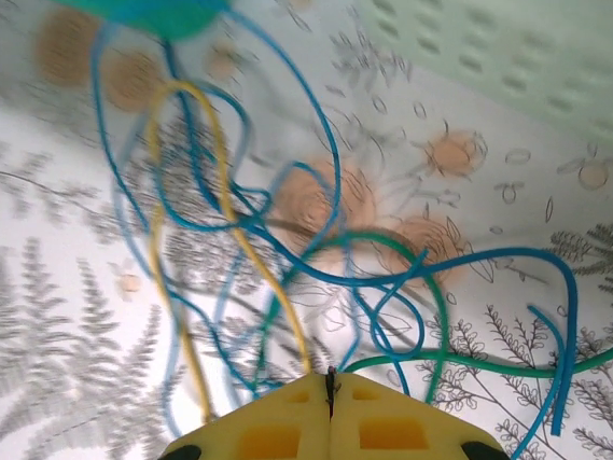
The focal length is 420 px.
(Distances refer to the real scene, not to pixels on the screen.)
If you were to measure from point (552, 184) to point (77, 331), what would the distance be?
20.7cm

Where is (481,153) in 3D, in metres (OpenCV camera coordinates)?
(0.064, -0.028, 0.152)

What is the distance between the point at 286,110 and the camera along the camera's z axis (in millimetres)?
173

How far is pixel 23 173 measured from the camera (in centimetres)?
20.6

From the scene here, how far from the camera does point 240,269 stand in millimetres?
174

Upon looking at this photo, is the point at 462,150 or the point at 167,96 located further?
the point at 167,96

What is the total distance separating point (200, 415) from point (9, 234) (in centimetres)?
12.8

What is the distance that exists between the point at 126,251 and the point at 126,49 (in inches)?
3.61

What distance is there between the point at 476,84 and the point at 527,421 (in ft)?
0.396

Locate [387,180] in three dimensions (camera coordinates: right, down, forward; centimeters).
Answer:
(3.1, -1.9, 16.1)

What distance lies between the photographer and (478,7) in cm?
9.6

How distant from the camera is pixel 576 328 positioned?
5.55 inches

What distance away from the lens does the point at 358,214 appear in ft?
0.535

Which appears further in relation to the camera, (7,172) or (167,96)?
(7,172)

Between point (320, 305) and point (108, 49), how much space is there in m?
0.152

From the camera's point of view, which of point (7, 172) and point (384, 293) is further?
point (7, 172)

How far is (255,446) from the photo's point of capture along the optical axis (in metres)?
0.072

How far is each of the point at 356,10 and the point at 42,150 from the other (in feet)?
0.516

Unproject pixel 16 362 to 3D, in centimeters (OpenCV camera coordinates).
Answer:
(-13.7, 6.3, 20.1)

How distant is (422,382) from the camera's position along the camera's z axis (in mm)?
154

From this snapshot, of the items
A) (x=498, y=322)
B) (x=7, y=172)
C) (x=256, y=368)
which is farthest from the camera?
(x=7, y=172)

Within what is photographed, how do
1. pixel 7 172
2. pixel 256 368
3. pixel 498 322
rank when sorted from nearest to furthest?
1. pixel 498 322
2. pixel 256 368
3. pixel 7 172

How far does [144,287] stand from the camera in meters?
0.186
